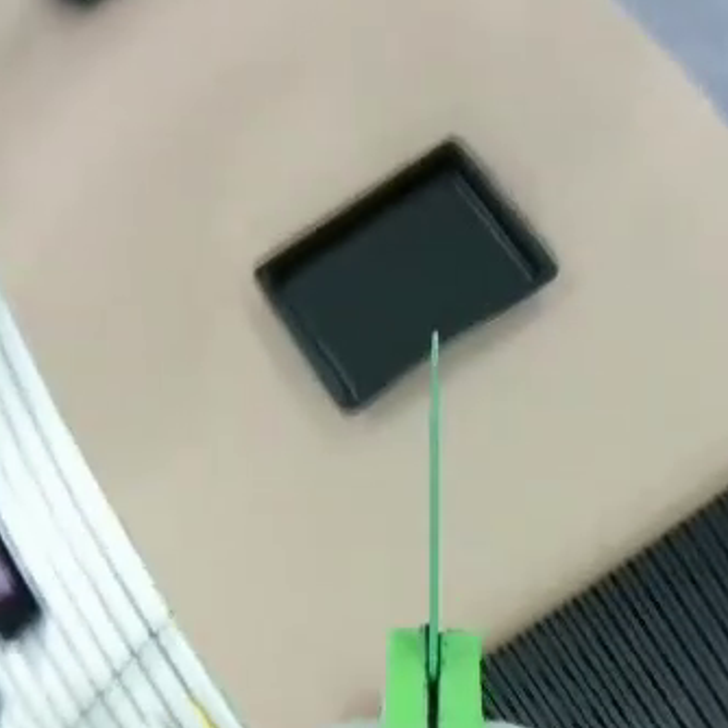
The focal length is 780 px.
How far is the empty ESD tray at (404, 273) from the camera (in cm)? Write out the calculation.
Physical size ~ 12.8 cm
Edge pixels: (358, 202), (449, 338)
Apparent size = sqrt((449 - 358)**2 + (338 - 202)**2) = 164 px
Distance from the camera = focal length * physical size / apparent size = 780 * 12.8 / 164 = 60.9 cm
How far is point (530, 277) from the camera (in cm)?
58.1
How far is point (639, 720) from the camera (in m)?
0.525
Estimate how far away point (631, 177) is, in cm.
58.2
